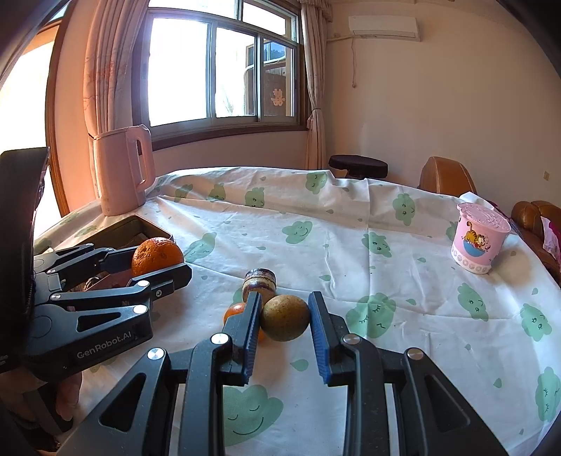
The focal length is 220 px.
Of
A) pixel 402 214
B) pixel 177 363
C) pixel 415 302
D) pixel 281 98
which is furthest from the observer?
pixel 281 98

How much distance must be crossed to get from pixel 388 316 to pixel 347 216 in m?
0.214

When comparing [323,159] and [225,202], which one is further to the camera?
[323,159]

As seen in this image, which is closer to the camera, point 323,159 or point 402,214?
point 402,214

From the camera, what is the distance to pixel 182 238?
31.8 centimetres

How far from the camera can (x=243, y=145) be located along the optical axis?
1581 millimetres

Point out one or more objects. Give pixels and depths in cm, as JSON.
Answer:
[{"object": "round brownish-green speckled fruit", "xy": [285, 317], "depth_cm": 10.3}]

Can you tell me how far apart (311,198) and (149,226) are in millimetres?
281

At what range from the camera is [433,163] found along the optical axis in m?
1.081

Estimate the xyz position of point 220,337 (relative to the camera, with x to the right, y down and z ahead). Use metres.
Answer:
(-0.024, 0.037, 0.075)

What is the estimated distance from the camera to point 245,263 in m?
0.264

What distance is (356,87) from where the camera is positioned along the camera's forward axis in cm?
187.6

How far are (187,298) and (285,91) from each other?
95.21 inches

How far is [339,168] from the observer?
193.9 centimetres

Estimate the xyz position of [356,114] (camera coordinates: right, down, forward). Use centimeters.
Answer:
(84.2, -144.5, 204.5)

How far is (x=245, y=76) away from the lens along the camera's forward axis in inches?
56.74

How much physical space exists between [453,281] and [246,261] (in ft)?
0.924

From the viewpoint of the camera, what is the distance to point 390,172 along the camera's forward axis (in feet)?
6.975
